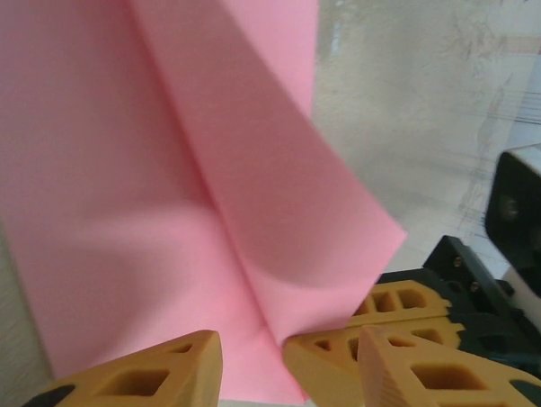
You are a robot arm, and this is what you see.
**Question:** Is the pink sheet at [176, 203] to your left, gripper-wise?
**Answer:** Yep.

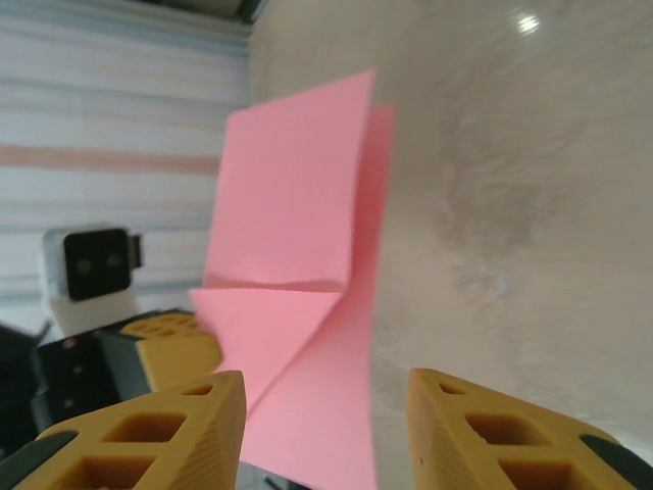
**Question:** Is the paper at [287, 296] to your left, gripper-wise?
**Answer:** Yep.

